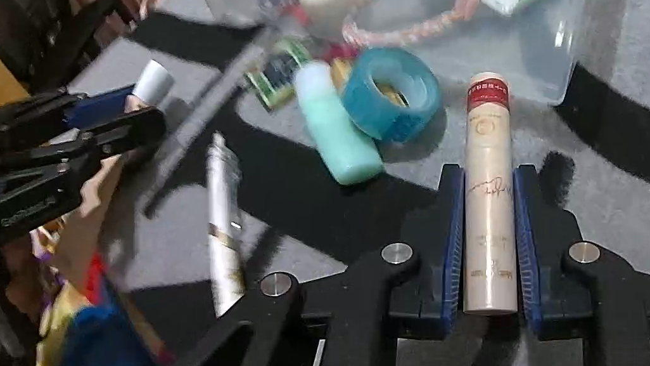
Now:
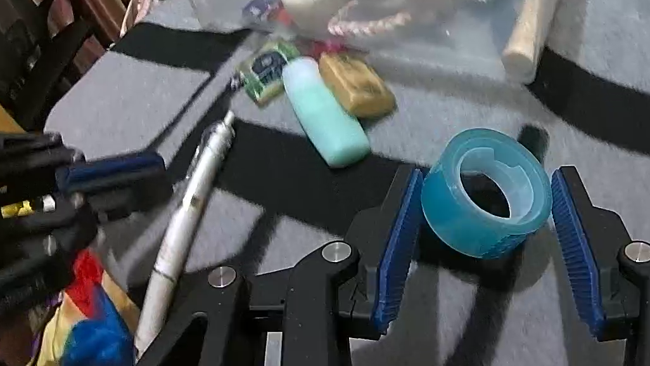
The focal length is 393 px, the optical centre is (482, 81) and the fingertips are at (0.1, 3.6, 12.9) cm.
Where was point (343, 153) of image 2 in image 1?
[352, 171]
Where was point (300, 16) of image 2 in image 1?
[316, 14]
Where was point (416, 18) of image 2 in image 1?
[436, 27]
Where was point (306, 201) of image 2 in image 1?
[312, 220]
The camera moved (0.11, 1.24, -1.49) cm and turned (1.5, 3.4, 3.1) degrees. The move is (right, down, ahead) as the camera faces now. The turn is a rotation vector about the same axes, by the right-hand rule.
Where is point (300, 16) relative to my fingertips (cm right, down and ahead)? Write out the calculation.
Match in image 1: (316, 14)
Lens distortion: too large to triangulate
Depth ≈ 20.3 cm
Right of the camera ≈ -10.3 cm
Down from the camera ≈ -3.7 cm
From the fingertips = (right, down, depth) − fingertips = (-10.3, -3.7, 20.3) − (0.1, 3.6, 12.9) = (-10.4, -7.3, 7.4) cm
Between the fingers? no
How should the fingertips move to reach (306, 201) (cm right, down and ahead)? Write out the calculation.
Match in image 1: (312, 220)
Lens distortion: too large to triangulate
Depth ≈ 14.9 cm
Right of the camera ≈ -7.4 cm
Down from the camera ≈ 5.1 cm
From the fingertips = (right, down, depth) − fingertips = (-7.4, 5.1, 14.9) − (0.1, 3.6, 12.9) = (-7.5, 1.5, 2.0) cm
Between the fingers? no
